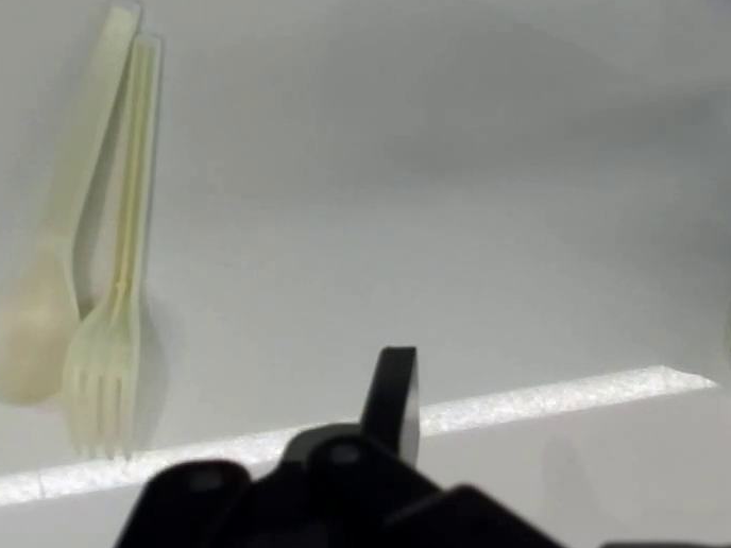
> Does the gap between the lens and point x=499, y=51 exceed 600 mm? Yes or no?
no
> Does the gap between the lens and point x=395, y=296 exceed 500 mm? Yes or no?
no
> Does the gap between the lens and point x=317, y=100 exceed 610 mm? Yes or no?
no
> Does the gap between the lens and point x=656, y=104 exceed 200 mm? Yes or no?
yes
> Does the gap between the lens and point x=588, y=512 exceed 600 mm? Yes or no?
no
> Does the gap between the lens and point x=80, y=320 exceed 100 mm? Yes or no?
yes
